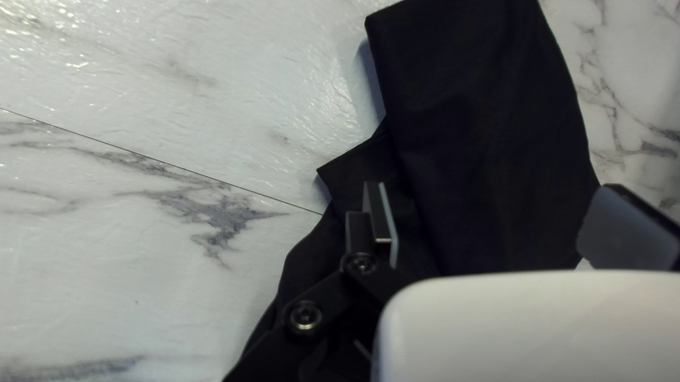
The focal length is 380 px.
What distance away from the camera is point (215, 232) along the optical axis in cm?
24.2

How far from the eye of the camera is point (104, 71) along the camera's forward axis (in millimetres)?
206

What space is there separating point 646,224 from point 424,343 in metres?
0.100

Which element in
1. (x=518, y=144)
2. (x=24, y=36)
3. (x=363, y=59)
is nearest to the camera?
(x=24, y=36)

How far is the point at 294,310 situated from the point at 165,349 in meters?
0.190

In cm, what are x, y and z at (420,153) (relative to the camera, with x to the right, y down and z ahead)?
(6.3, -2.7, 26.7)

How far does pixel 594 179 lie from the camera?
1.132ft

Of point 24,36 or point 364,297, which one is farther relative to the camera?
point 24,36

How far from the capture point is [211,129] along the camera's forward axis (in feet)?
0.760

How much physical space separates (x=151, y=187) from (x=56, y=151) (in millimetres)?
51

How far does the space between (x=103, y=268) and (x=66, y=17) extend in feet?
0.457

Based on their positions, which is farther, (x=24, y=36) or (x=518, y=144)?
(x=518, y=144)

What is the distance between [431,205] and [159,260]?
187 mm

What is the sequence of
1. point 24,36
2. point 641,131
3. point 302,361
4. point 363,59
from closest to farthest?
1. point 302,361
2. point 24,36
3. point 363,59
4. point 641,131

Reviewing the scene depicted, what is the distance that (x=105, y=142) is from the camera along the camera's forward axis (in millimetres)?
211

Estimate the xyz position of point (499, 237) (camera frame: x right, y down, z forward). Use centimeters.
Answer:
(12.9, 3.5, 28.8)

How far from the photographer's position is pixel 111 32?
20.5 centimetres

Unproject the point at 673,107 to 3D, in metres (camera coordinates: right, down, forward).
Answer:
(0.378, -0.094, 0.414)

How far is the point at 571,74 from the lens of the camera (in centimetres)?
34.7

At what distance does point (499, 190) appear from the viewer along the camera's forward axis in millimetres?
285

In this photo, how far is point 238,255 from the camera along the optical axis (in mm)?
250

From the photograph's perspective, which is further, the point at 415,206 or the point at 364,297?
the point at 415,206

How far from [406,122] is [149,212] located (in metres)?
0.175
